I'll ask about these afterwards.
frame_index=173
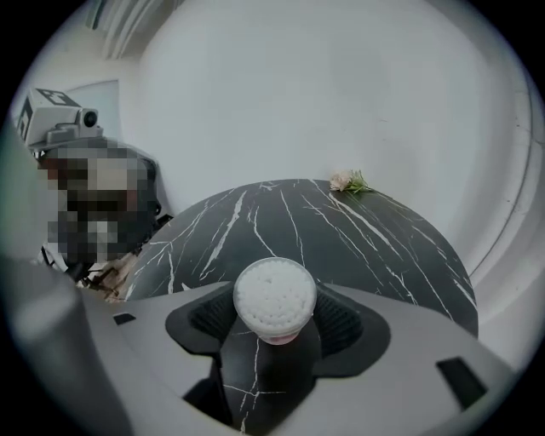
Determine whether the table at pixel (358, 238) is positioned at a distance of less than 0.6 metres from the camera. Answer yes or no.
Yes.
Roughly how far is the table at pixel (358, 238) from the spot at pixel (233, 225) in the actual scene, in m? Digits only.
0.298
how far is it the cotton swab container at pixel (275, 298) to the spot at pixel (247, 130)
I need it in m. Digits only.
0.803
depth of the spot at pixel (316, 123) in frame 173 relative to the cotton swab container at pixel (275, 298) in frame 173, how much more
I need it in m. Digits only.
0.403
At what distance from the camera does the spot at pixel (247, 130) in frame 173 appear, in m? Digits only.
0.633
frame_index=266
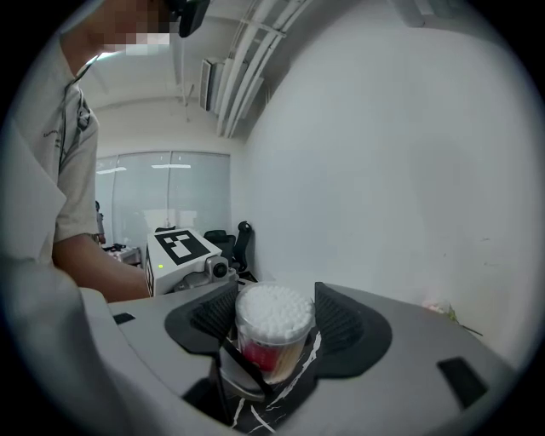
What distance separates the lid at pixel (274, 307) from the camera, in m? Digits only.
0.078
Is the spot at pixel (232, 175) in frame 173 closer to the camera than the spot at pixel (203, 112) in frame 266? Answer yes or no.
Yes.
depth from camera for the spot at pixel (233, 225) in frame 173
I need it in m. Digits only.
0.320
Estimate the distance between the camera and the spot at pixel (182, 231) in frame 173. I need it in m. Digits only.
0.303
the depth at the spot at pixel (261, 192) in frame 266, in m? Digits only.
1.703
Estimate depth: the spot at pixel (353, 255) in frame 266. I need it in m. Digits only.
0.605
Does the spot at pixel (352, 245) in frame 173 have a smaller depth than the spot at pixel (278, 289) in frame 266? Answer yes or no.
No.
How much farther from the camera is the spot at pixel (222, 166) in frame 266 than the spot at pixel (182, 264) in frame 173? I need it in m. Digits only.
2.122
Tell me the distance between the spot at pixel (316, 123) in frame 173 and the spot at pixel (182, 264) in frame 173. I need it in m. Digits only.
0.681
